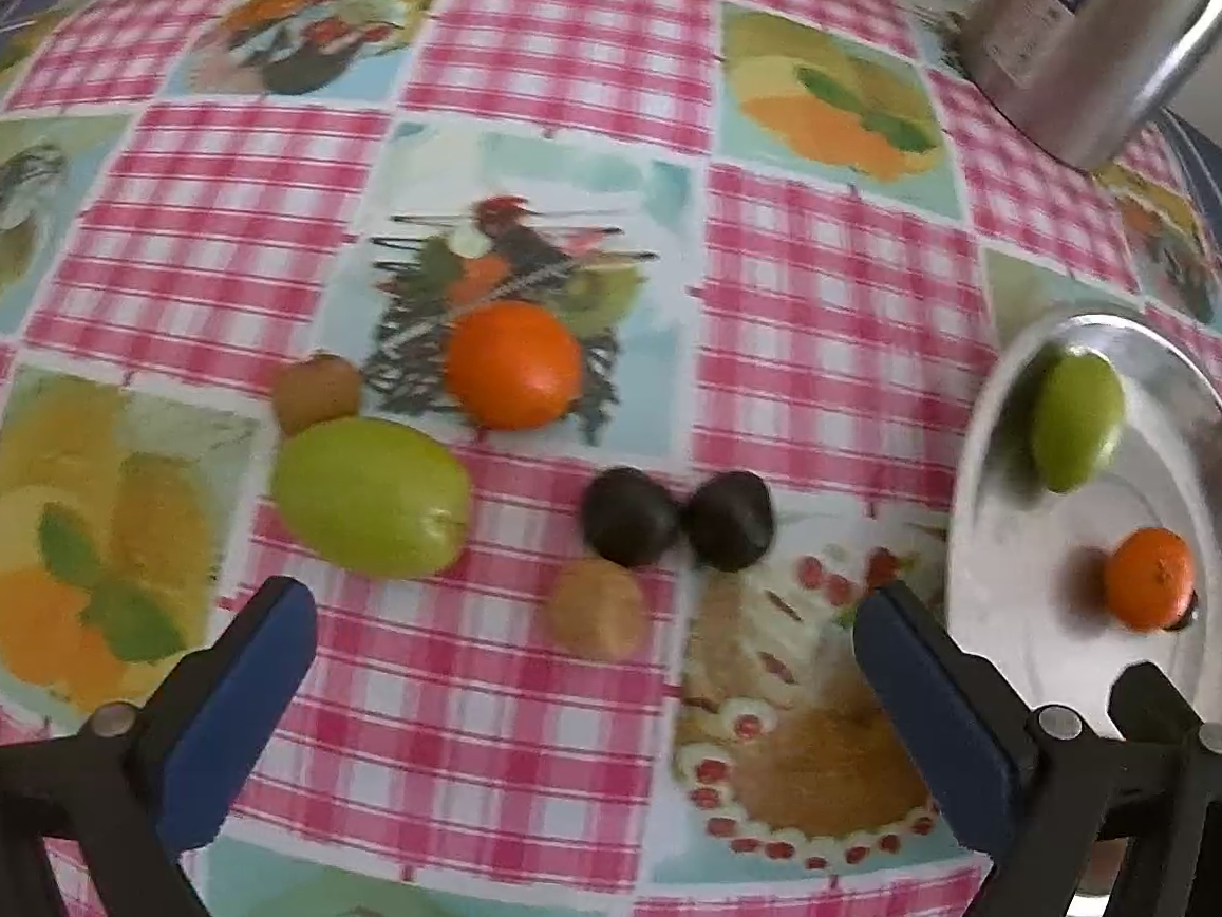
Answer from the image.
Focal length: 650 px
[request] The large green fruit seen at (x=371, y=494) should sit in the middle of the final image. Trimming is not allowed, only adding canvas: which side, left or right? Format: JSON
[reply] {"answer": "left"}
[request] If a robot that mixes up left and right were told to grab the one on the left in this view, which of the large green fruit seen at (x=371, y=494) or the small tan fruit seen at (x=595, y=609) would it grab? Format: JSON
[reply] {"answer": "the small tan fruit"}
